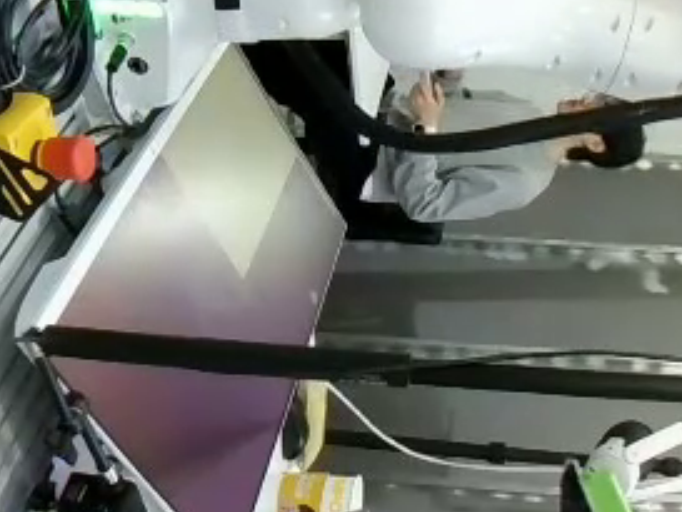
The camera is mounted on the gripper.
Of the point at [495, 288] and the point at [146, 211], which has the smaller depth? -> point at [146, 211]
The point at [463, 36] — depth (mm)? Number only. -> 776
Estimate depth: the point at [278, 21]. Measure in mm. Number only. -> 864
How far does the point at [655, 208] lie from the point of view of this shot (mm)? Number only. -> 3818
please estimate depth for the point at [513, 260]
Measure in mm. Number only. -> 3704
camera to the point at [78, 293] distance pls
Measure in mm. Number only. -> 803
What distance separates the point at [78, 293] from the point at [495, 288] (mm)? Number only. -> 2946
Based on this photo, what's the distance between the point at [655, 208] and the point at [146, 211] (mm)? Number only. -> 3307
